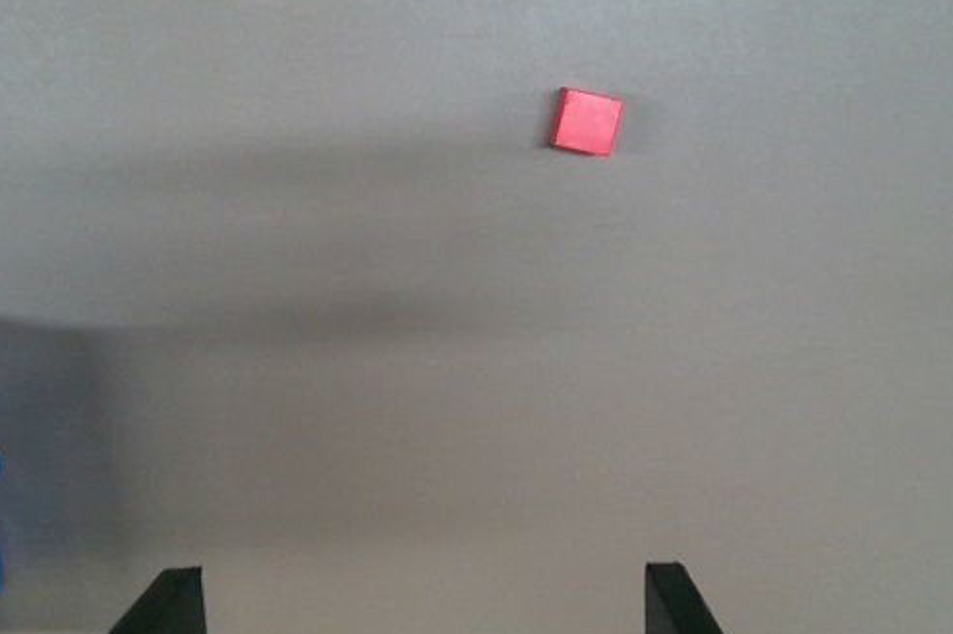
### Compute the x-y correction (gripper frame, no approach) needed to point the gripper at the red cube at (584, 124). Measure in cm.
right 8.0 centimetres, up 13.6 centimetres

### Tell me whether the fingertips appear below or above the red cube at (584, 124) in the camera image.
below

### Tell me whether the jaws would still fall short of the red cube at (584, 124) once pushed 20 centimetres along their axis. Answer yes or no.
yes

